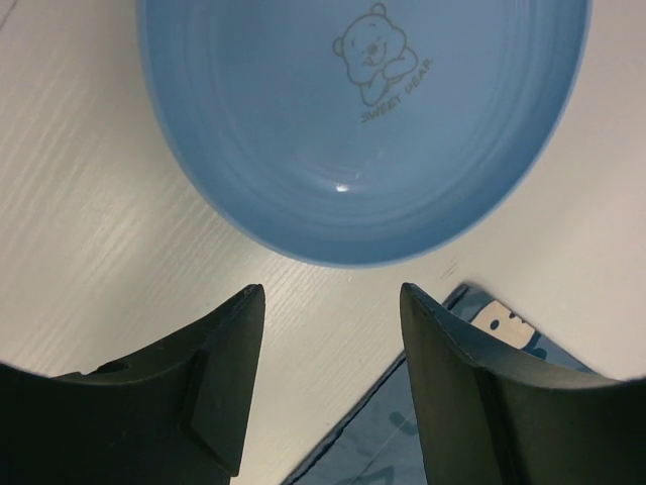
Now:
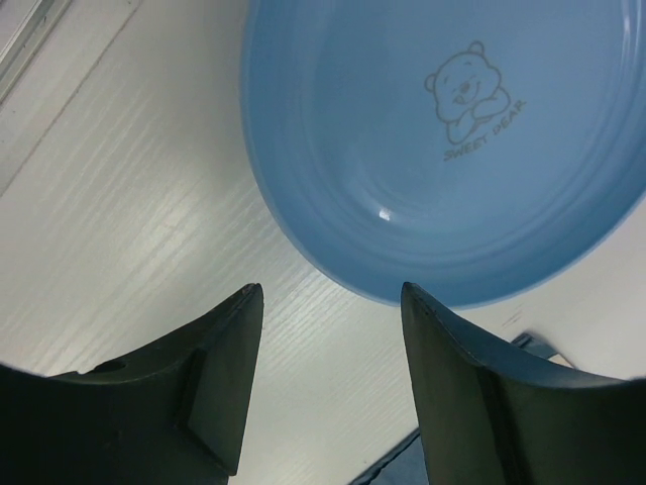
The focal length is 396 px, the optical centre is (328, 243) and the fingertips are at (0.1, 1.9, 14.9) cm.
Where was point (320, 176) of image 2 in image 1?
[246, 151]
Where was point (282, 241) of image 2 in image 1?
[214, 217]
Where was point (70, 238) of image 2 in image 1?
out of view
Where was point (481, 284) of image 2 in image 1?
[414, 237]
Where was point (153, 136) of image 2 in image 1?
[65, 121]
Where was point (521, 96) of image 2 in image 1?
[427, 55]
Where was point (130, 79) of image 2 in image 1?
[31, 61]
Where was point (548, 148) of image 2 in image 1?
[460, 102]
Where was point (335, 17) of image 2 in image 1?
out of view
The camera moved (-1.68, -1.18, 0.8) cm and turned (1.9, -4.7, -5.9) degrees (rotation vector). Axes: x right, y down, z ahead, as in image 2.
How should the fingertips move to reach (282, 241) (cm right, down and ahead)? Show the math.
Match in image 1: (214, 217)
Lens distortion: small
With the camera's turn undone = (214, 217) rotated by (-1.9, 4.7, 5.9) degrees = (251, 221)
Shift in x = 251 - 282 = -31 px
Pixels from centre = 251 - 328 = -77 px
Depth = (focal length × move right - pixels from centre × move ahead) / shift = (396 × (-1.68) - (-77) × 0.8) / (-31) = (-665.28 - (-61.6)) / (-31) = -603.68 / (-31) = 19.5 cm
Right of the camera = (x - centre x) × depth / focal length = (282 - 328) × 19.5 / 396 = -2.3 cm
Down from the camera = (y - centre y) × depth / focal length = (241 - 243) × 19.5 / 396 = -0.1 cm
Offset = (right, down, depth) - fingertips = (-2.3, -0.1, 19.5) - (0.1, 1.9, 14.9) = (-2.4, -2.0, 4.6) cm
Between the fingers? no
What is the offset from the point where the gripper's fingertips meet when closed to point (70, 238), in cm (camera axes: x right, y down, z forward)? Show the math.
Match in image 1: out of view, so can't triangulate
Depth by eye ≈ 18.1 cm
Right of the camera ≈ -12.0 cm
Down from the camera ≈ -0.2 cm
Offset = (right, down, depth) - fingertips = (-12.0, -0.2, 18.1) - (0.1, 1.9, 14.9) = (-12.1, -2.1, 3.2) cm
Between the fingers? no
